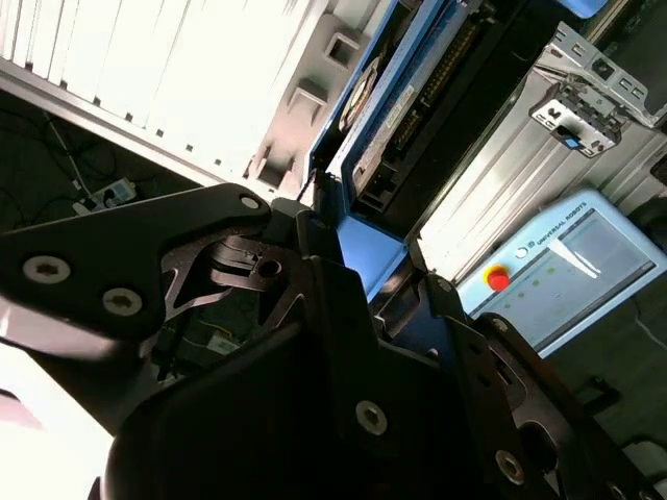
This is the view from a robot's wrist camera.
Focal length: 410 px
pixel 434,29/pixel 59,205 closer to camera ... Pixel 434,29.
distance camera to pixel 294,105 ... 49.8 centimeters.
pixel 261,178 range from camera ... 51.5 centimeters.
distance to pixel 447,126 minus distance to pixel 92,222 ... 4.5 centimeters.
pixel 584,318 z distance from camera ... 65.9 centimeters.
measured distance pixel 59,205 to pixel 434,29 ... 166.8 centimeters.
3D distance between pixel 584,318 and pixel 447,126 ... 67.0 centimeters.
